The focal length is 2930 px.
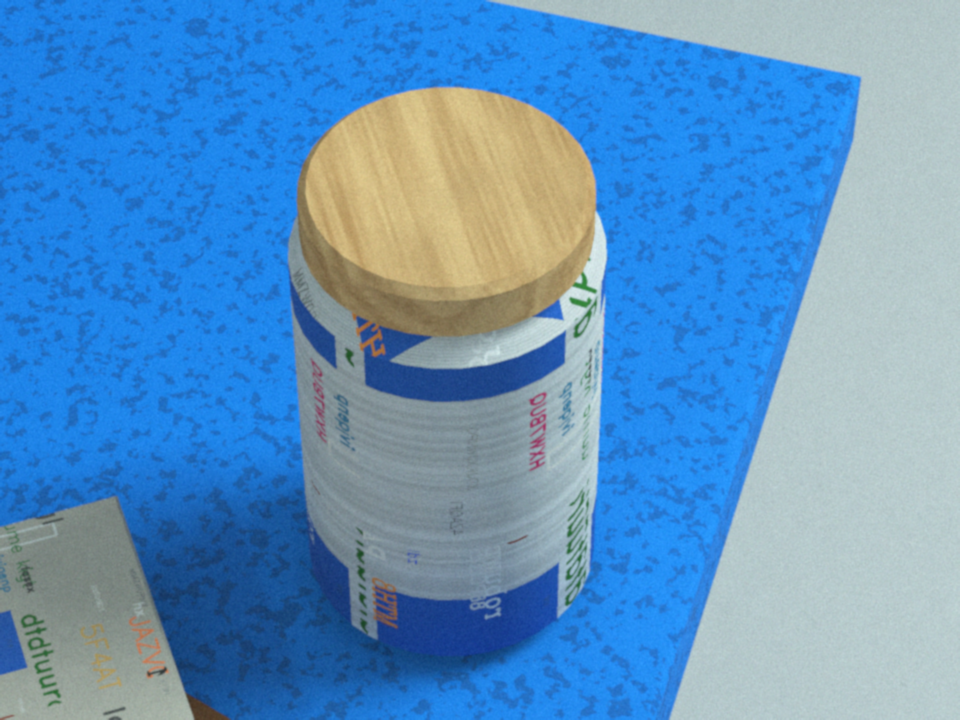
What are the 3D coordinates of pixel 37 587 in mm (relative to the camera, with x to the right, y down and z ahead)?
(-102, 52, 676)

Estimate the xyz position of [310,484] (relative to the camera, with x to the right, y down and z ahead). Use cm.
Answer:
(-3.9, 2.9, 68.0)

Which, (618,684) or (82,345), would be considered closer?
(618,684)

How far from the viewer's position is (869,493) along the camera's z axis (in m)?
1.50

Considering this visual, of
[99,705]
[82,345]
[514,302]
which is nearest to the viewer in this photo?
[514,302]

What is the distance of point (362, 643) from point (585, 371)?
0.10 metres

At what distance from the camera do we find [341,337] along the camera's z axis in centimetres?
62.1

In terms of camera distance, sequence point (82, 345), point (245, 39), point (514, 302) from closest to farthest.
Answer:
point (514, 302) < point (82, 345) < point (245, 39)

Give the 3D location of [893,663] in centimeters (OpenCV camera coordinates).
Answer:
(20.2, 14.8, 143.3)

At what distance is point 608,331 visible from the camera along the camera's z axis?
76.9cm

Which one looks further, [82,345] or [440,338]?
[82,345]

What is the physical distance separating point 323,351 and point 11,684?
0.11 metres

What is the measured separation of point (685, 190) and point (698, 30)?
0.95 meters

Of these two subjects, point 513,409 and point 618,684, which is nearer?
point 513,409

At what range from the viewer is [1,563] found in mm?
680

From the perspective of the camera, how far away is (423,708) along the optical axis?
69.0 centimetres

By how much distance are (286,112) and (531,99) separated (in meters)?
0.07

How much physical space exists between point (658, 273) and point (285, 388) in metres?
0.11

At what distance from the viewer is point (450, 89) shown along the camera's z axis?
643 mm

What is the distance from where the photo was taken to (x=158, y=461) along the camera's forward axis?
740 millimetres

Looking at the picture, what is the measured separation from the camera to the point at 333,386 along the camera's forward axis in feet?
2.08

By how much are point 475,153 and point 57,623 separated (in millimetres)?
147

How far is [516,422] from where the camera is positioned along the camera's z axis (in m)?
0.63
